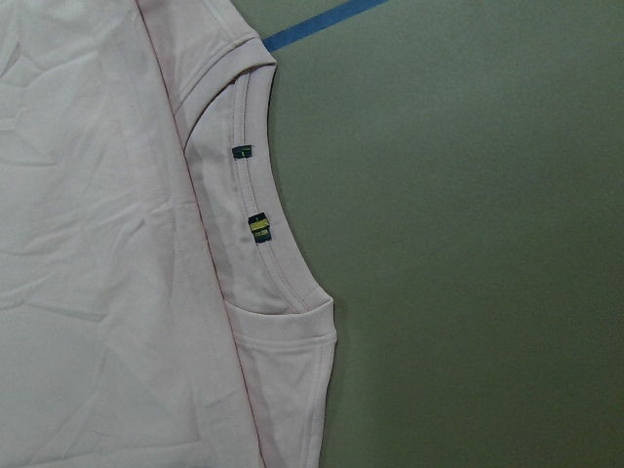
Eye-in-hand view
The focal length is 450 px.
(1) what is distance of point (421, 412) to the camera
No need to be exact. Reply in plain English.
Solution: About 0.26 meters.
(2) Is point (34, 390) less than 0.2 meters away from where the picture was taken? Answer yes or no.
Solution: no
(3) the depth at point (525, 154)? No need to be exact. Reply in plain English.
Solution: It's 0.25 meters away.
